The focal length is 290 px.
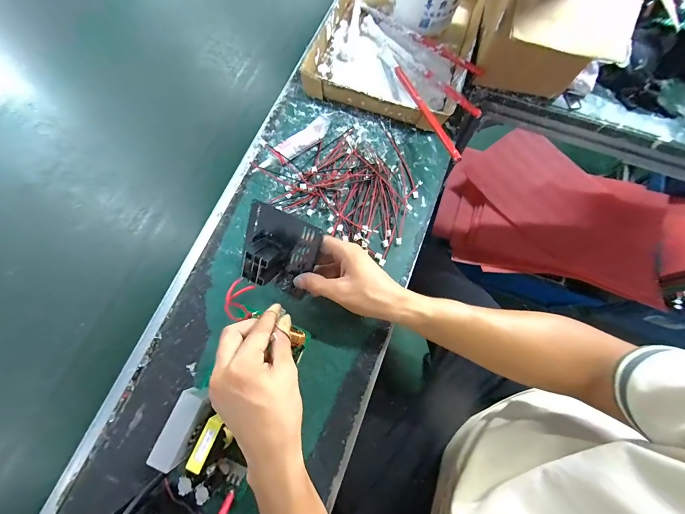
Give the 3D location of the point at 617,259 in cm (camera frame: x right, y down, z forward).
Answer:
(75.6, 0.7, 79.3)

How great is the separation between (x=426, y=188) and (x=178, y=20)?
153.0 cm

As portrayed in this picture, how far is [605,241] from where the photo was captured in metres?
0.798

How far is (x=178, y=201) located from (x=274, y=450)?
180.7 cm

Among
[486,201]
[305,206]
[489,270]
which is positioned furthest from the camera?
[486,201]

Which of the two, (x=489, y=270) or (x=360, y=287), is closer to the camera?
(x=360, y=287)

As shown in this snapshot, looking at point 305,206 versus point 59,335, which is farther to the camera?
point 59,335

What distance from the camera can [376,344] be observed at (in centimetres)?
36.0

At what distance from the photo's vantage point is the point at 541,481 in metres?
0.277

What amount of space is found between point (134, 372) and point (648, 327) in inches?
53.19

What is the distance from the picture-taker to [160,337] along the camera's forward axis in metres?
0.364

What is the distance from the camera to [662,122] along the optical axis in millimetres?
453

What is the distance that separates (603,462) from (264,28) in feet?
5.566

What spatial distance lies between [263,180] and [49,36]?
141.8 centimetres

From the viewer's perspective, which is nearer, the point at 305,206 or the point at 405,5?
the point at 305,206

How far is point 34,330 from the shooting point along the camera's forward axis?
100.1 centimetres

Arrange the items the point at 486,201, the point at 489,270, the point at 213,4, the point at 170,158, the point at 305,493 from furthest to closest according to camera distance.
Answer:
the point at 170,158 > the point at 213,4 > the point at 486,201 > the point at 489,270 > the point at 305,493

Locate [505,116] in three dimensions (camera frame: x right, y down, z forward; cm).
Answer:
(28.9, -25.0, 51.4)

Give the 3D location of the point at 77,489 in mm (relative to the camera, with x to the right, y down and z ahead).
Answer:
(-295, 258, 321)

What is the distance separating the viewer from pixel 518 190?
90.4 cm

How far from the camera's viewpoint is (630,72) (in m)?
0.463

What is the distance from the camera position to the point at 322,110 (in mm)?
459

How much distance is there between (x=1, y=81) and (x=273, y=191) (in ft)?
4.781
